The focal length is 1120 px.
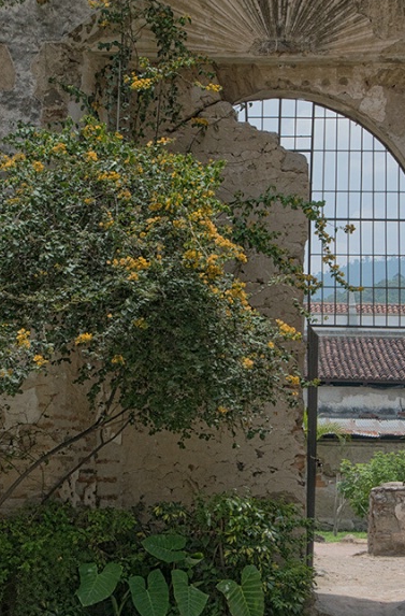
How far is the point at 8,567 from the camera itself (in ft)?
21.6

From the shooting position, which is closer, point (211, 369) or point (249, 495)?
point (211, 369)

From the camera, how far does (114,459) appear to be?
7.75 metres

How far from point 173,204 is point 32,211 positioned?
82cm

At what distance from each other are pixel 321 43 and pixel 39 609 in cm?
428

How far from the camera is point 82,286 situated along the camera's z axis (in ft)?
19.7

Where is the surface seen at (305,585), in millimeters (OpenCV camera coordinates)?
(654, 1755, 7146)

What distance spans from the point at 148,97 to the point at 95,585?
3227 mm

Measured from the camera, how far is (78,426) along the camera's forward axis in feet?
24.7

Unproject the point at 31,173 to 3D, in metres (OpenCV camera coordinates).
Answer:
(-0.98, -0.77, 6.47)

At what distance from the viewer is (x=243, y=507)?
6942 millimetres

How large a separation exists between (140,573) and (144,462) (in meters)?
1.20

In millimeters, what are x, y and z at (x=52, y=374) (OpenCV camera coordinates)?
(-989, 438, 7430)

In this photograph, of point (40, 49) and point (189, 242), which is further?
point (40, 49)

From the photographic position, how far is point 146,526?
7.41m

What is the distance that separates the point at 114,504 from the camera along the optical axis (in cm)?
769

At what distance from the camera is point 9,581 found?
21.8 ft

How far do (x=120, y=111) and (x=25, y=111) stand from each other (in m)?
0.69

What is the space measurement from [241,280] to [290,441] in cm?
118

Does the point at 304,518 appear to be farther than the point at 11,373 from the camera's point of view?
Yes

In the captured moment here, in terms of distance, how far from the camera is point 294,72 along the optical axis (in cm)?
823
